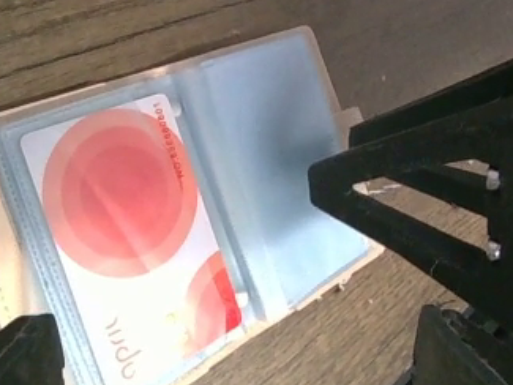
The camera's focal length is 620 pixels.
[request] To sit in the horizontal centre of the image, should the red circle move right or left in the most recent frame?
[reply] right
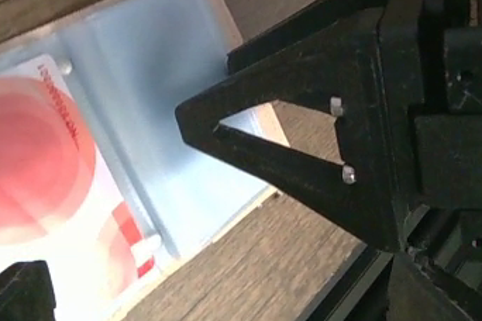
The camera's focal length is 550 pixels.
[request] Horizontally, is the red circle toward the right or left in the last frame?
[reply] left
